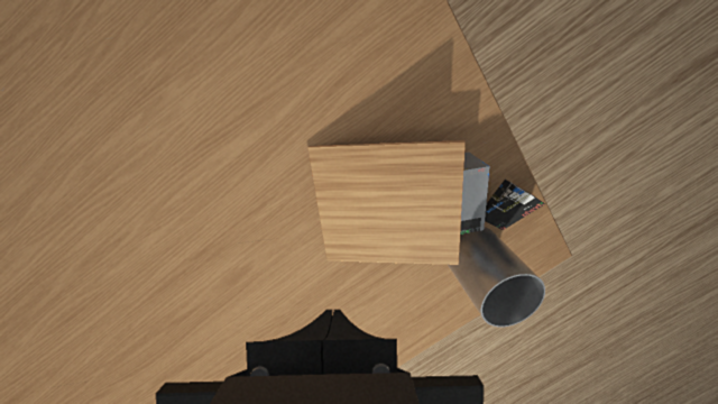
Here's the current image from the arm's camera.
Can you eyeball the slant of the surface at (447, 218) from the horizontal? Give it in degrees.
20°
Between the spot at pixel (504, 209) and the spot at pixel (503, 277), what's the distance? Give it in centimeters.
10 centimeters
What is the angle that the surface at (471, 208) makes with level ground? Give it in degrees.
0°
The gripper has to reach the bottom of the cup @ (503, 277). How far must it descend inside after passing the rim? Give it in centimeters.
10 centimeters
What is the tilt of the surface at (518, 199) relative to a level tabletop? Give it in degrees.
25°
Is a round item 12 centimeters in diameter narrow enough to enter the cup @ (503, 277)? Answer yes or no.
no
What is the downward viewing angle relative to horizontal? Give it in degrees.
61°
